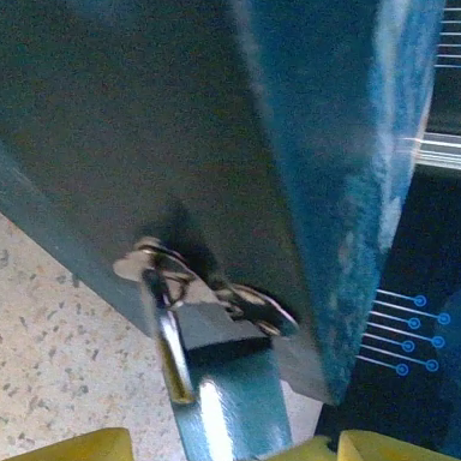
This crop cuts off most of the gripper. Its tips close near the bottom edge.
- the padlock at pixel (x=226, y=402) lateral offset from the jaws: left by 0.2 centimetres
- TCP advance needed to reach the padlock at pixel (x=226, y=402): 0.9 centimetres
- up-down alignment to the padlock at pixel (x=226, y=402), tool frame: up by 0.5 centimetres
